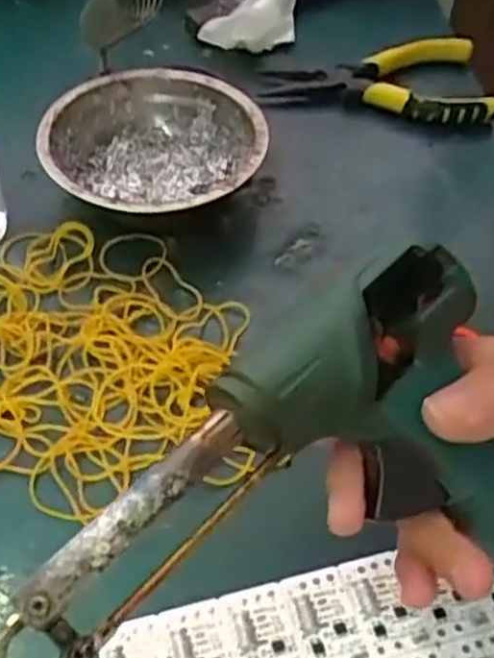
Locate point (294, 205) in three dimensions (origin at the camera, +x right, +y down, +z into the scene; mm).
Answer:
(26, -71, 440)

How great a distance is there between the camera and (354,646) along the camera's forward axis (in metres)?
0.29

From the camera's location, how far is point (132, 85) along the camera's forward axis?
17.75 inches

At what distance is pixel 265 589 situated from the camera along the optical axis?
30.0cm

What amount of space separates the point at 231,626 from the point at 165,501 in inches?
4.02

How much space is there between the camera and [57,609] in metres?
0.19

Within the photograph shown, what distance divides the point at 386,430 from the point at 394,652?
0.10 m

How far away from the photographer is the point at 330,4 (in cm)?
54.3

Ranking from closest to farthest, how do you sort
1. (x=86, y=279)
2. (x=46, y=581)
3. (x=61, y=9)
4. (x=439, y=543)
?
(x=46, y=581)
(x=439, y=543)
(x=86, y=279)
(x=61, y=9)

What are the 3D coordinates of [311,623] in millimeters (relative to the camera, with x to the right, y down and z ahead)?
(25, 116, 291)

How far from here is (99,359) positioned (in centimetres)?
36.4

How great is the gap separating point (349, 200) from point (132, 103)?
0.469 ft

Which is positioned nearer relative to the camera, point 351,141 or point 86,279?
point 86,279

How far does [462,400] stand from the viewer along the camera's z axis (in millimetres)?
239

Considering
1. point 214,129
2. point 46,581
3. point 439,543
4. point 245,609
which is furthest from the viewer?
point 214,129

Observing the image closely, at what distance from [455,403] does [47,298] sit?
9.47 inches

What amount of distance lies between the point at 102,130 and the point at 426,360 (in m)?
0.28

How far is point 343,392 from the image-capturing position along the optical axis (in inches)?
9.14

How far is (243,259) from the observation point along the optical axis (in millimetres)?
428

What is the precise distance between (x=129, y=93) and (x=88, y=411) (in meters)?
0.21

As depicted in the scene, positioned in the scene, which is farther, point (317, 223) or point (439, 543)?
point (317, 223)

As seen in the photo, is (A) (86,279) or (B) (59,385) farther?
(A) (86,279)

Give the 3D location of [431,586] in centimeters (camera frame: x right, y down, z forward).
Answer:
(5.9, 8.4, 24.6)
